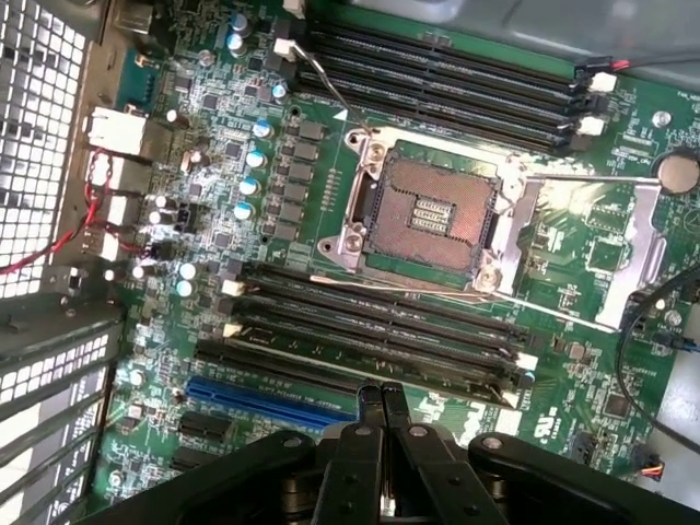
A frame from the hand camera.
real distance the empty socket seen at 427,214 to the motherboard seen at 218,164 (centimeters)	10.9
depth of the motherboard seen at 218,164 (centimeters)	21.9
the empty socket seen at 427,214 z distance from camera (centimeters)	21.7
farther target (pixel 148,421, pixel 67,90)	pixel 148,421
depth at pixel 380,20 (centimeters)	21.0
greater camera distance (pixel 33,160, pixel 189,440)	pixel 189,440
camera depth of pixel 265,173 (centimeters)	21.8
